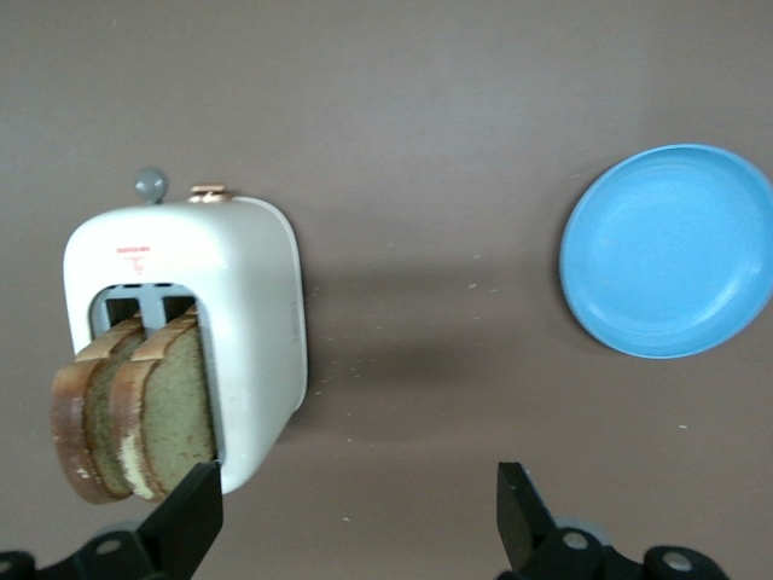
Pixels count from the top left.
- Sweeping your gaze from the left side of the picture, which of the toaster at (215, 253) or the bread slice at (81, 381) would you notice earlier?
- The bread slice
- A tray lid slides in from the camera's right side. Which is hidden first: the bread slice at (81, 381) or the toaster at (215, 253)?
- The toaster
